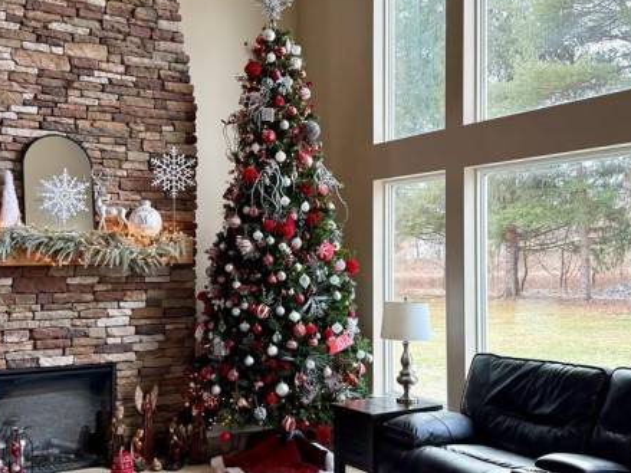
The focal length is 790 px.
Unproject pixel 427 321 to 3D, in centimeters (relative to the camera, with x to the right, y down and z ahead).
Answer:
(70, 53, 496)

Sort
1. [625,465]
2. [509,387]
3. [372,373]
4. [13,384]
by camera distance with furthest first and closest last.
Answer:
[372,373]
[13,384]
[509,387]
[625,465]

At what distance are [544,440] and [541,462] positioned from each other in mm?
533

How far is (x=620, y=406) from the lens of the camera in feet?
12.5

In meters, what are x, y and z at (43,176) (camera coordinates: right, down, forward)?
(-1.86, -0.41, 5.33)

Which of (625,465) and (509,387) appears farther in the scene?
(509,387)

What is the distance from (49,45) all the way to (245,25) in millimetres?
1894

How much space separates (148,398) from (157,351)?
365mm

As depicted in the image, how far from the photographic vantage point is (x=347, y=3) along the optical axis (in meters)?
6.49

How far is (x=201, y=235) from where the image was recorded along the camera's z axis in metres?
6.40

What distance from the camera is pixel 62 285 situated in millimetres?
5394

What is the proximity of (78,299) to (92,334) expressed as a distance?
266 millimetres

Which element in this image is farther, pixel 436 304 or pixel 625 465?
pixel 436 304

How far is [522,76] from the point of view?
5.04 m

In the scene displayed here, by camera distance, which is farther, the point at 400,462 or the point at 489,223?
the point at 489,223

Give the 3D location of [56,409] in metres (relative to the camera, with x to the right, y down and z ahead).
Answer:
(-1.80, 1.20, 5.44)

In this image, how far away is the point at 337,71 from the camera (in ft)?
21.6

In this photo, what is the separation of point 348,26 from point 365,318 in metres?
2.37

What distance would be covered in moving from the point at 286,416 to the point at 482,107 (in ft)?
8.03

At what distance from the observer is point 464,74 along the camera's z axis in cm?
534

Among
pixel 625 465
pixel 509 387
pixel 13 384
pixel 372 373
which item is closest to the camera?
pixel 625 465

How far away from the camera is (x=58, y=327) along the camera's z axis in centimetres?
538

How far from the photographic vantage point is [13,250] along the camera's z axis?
4.96 metres
